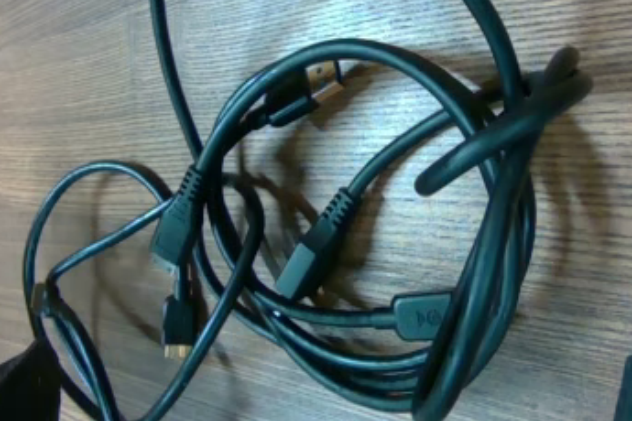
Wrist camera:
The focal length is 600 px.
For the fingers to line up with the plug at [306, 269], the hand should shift 0.015 metres to the left.
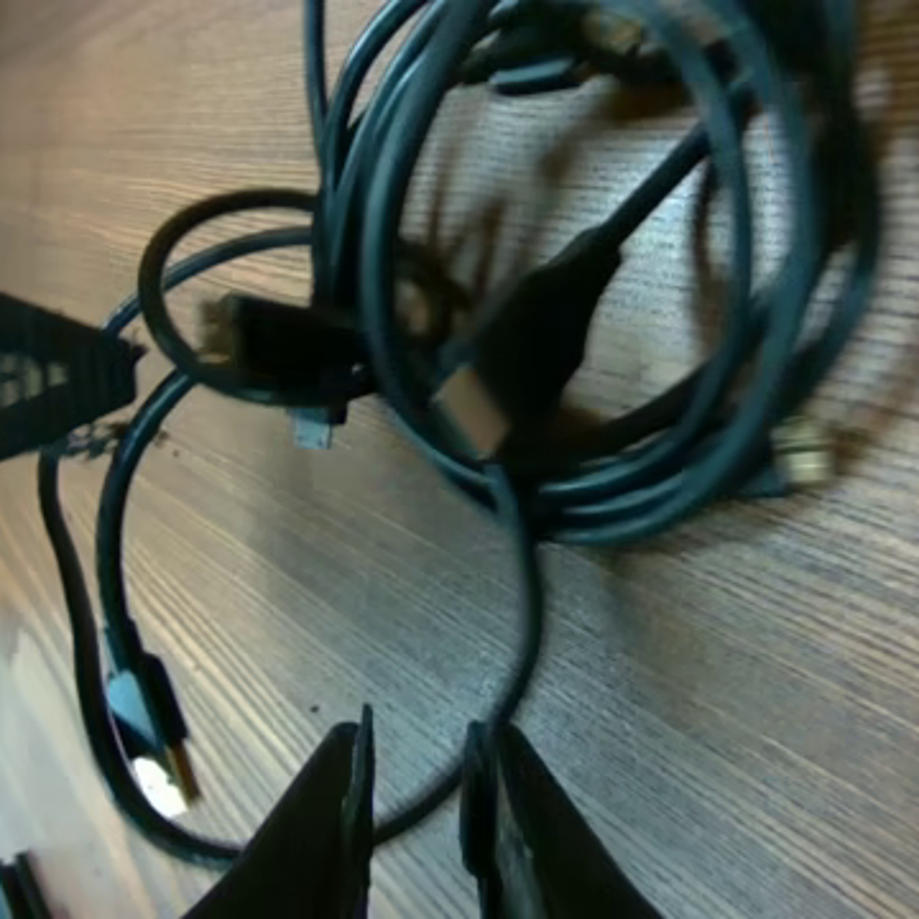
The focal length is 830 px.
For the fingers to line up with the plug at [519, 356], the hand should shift 0.017 metres to the right.
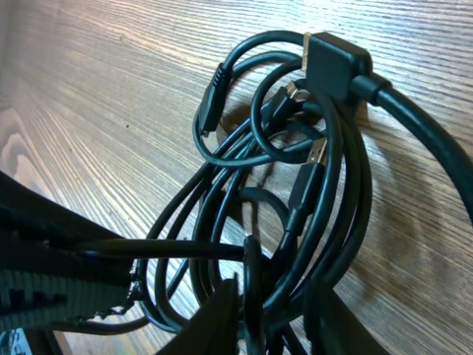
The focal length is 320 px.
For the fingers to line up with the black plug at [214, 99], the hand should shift 0.037 metres to the left.
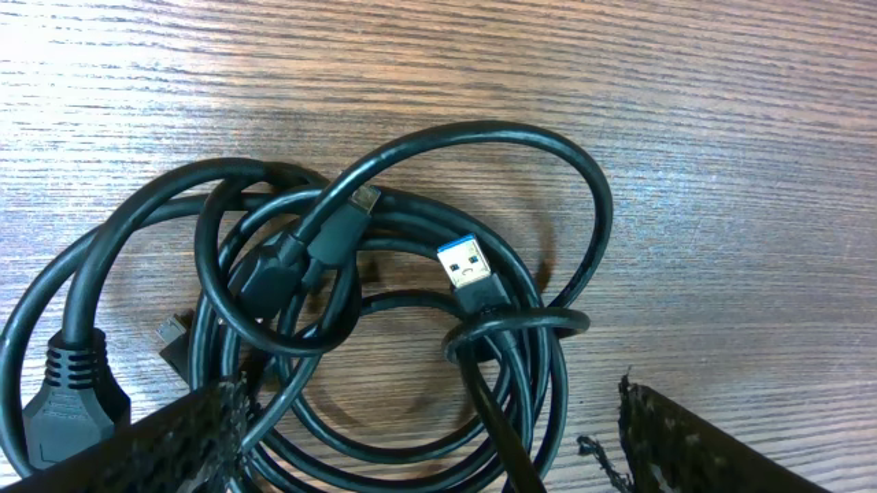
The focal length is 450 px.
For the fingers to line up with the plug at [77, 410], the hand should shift 0.083 metres to the left.
